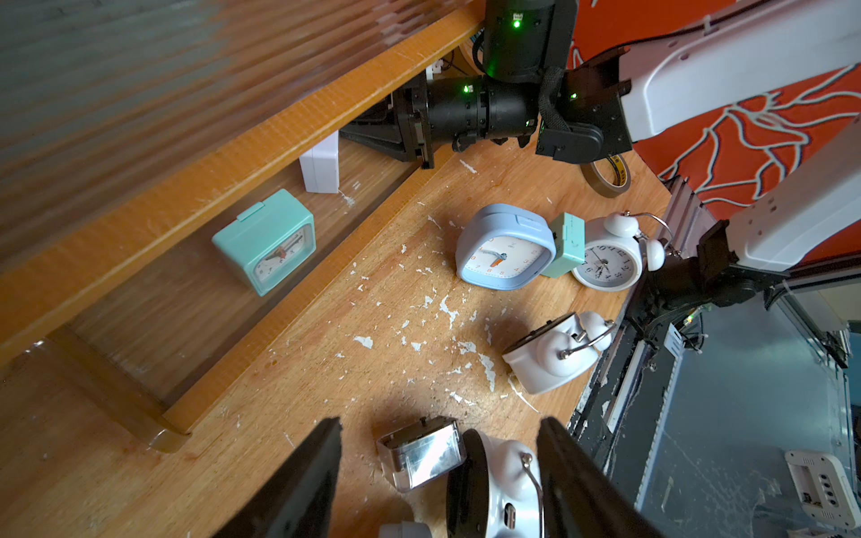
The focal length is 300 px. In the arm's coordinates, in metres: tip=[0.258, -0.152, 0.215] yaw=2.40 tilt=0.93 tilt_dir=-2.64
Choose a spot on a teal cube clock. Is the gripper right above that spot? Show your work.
Teal cube clock: at (267, 241)
Going straight down, the gripper lands at: (347, 407)
Offset right in the image ≈ -0.075 m
Offset up in the image ≈ 0.100 m
Image right, in the arm's axes = (cos(yaw), sin(yaw)) = (cos(2.40), sin(2.40)) = (-0.737, 0.675)
Image up, in the arm's axes = (-sin(yaw), cos(yaw)) = (-0.675, -0.737)
Move = offset right × image right + offset up × image up = -0.075 × (-0.737, 0.675) + 0.100 × (-0.675, -0.737) = (-0.012, -0.124) m
New position = tip + move = (0.258, -0.152) + (-0.012, -0.124) = (0.246, -0.276) m
Length of the move = √((-0.012)² + (-0.124)²) = 0.125 m
Lined up (within 0.02 m)? 0.125 ≥ 0.02, so no
